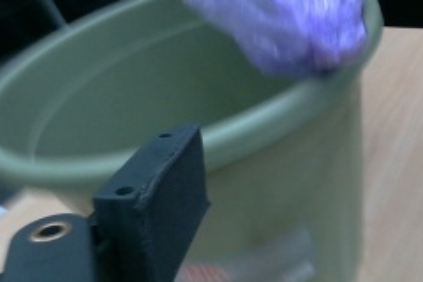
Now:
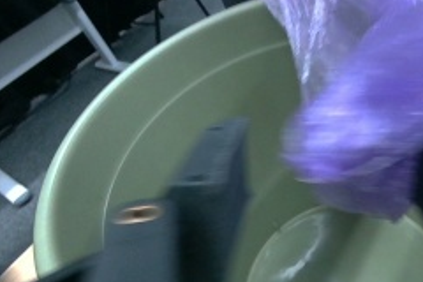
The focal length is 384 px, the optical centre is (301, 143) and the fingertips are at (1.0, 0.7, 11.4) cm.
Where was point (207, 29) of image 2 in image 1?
[130, 11]
